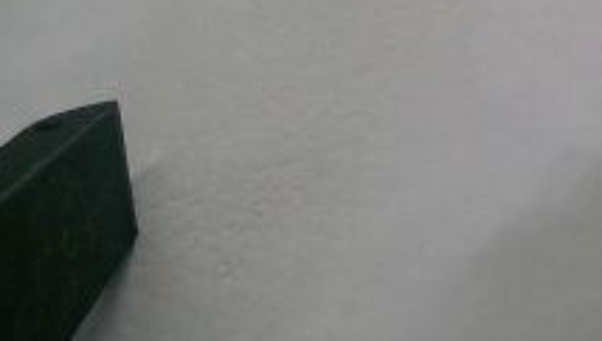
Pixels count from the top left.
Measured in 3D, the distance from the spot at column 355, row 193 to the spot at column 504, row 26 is 4.5 centimetres.
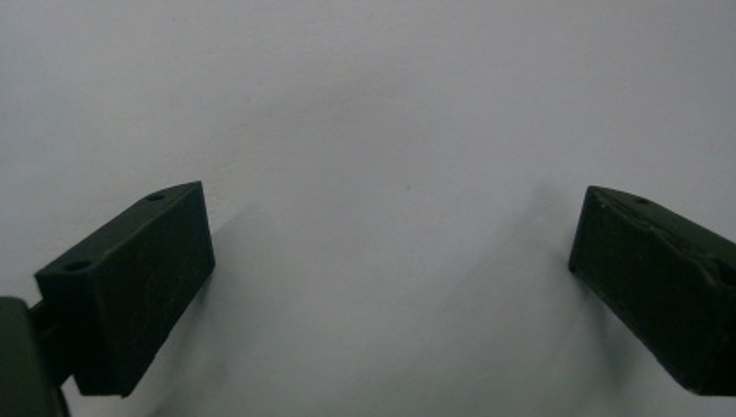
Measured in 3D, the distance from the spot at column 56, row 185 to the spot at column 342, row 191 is 8.2 centimetres.
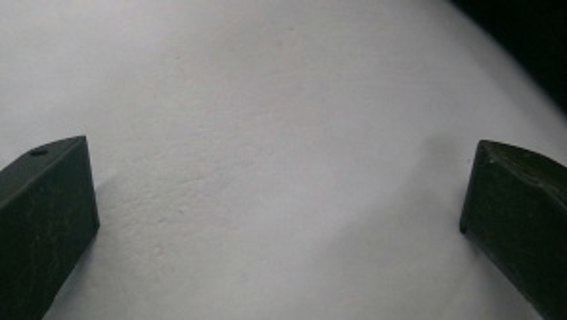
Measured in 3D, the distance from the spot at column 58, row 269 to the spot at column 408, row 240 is 7.6 centimetres.
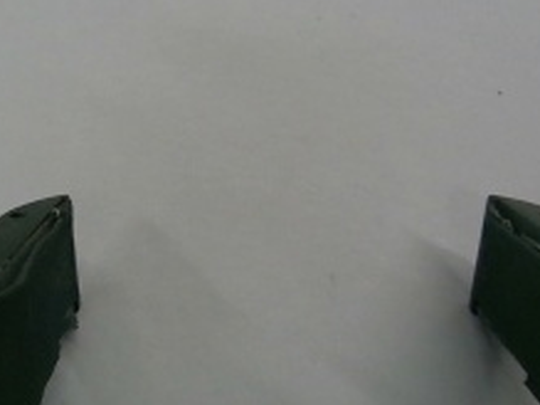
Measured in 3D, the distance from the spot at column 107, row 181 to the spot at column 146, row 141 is 1.4 centimetres.
